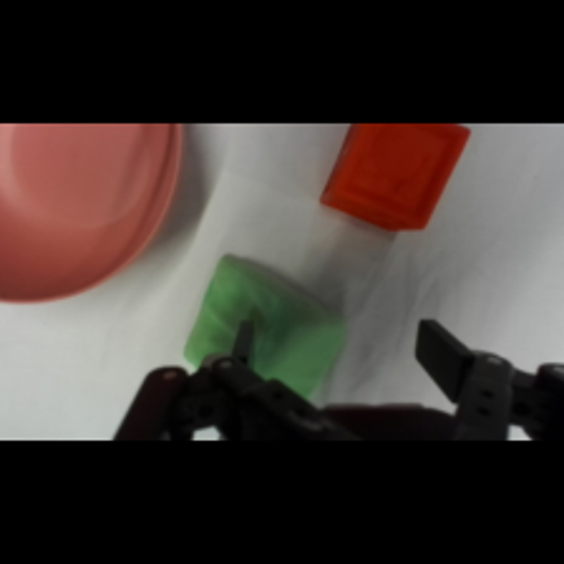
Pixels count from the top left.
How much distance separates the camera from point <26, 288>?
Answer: 170 mm
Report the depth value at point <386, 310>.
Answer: 225 mm
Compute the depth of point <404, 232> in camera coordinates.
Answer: 217 mm
